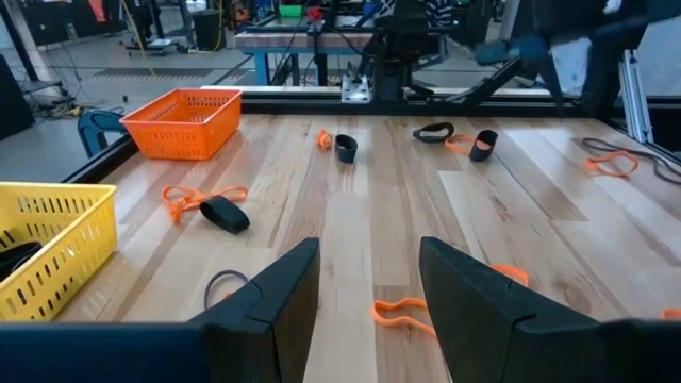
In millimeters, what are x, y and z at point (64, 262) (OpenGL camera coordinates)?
(-197, -48, -241)

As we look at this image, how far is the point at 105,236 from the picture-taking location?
28.5cm

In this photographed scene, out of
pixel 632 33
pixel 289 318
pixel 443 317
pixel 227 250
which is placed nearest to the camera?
pixel 289 318

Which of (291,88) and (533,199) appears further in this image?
(291,88)

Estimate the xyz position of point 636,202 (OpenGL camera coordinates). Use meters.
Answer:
(0.319, -0.009, -0.370)

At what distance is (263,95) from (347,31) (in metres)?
1.062

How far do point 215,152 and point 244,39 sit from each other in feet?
4.263

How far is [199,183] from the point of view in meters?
0.405

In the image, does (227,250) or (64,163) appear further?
(64,163)

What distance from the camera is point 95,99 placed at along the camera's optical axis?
3.437 metres

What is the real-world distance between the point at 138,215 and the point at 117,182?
0.296 feet

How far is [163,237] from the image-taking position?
31.9 centimetres

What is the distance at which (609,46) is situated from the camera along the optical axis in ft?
1.789

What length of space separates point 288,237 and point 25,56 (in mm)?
4841

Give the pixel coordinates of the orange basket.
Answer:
(186,119)

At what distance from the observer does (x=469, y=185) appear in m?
0.402

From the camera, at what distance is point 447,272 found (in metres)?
0.085

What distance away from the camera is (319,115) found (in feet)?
1.981
